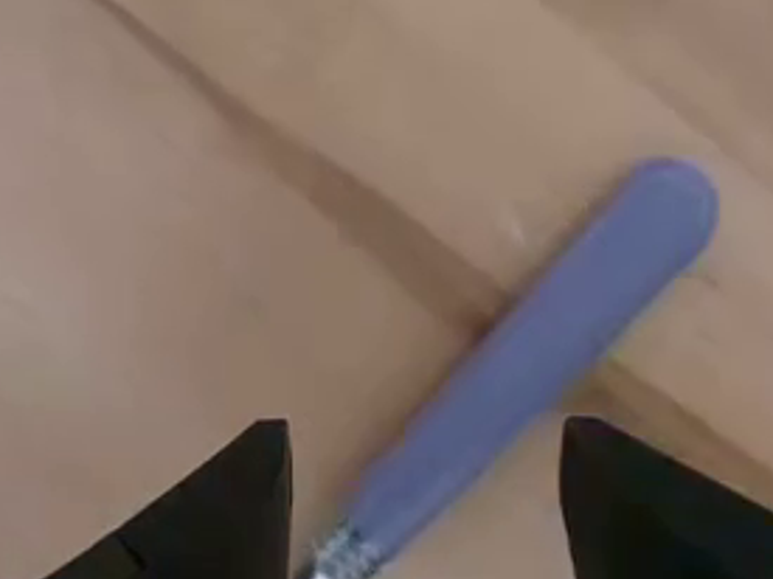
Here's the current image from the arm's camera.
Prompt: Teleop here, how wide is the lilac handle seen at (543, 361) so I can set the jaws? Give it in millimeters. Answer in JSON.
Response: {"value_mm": 17}

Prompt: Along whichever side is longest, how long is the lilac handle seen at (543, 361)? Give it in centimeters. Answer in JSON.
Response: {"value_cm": 9.4}

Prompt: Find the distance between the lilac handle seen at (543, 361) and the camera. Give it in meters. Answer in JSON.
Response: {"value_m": 0.170}

